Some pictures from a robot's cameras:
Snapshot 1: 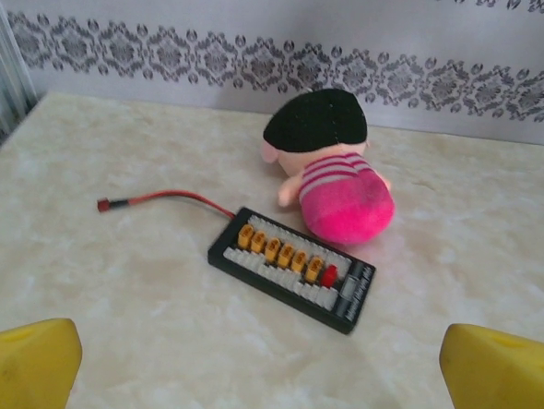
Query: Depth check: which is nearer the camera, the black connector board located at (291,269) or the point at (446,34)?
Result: the black connector board located at (291,269)
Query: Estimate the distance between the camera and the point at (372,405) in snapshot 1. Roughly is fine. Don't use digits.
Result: twenty-seven centimetres
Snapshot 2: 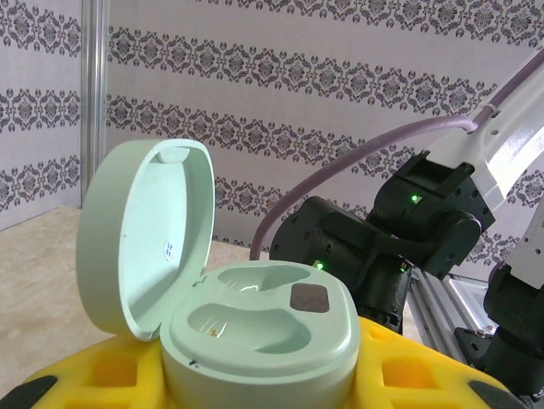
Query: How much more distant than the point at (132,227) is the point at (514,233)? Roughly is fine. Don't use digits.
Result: sixty-four centimetres
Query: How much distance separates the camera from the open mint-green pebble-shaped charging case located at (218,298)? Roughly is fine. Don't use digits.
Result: eight centimetres
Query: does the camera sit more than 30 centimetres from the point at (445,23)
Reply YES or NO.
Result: YES
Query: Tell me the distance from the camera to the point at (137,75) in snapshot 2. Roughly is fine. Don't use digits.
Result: seventy-four centimetres
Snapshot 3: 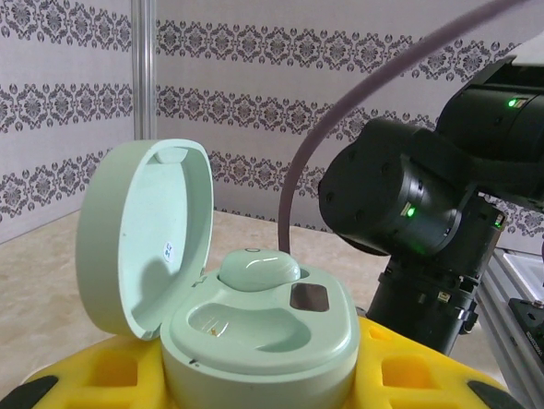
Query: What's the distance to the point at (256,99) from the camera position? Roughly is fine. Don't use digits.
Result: seventy-seven centimetres
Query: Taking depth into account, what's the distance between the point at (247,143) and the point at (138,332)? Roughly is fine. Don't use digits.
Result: seventy-six centimetres
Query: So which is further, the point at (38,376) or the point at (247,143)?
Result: the point at (247,143)
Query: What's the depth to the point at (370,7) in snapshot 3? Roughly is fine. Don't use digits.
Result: sixty-six centimetres
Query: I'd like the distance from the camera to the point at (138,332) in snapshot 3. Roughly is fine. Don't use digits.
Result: seven centimetres
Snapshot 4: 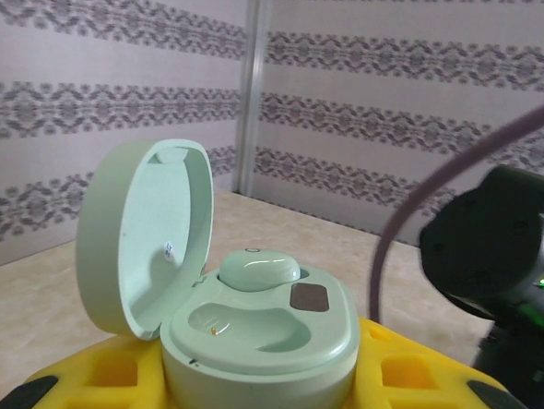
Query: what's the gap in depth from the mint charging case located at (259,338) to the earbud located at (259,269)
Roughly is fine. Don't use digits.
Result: two centimetres
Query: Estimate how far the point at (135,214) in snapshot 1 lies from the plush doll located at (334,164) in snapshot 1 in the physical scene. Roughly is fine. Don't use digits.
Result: twenty-one centimetres
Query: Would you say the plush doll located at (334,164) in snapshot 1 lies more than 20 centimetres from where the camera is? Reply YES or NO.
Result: YES
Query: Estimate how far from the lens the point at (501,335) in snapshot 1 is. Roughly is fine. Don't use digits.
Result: eight centimetres
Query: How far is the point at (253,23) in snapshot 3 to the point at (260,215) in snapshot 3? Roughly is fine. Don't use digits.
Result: forty-one centimetres
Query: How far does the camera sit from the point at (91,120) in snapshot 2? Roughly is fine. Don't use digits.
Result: seventy-six centimetres
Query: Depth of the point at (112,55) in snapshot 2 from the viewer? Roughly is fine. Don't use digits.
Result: seventy-four centimetres
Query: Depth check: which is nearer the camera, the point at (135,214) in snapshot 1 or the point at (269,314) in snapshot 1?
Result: the point at (269,314) in snapshot 1
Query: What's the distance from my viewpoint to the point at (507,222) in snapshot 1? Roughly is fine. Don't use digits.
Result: forty-two centimetres
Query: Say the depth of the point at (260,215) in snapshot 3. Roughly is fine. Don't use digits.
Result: eighty-five centimetres
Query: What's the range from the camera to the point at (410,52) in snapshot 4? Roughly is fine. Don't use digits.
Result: seventy-one centimetres
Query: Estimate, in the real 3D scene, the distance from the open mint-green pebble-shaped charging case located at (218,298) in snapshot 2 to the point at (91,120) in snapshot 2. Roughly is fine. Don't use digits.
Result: eighty centimetres
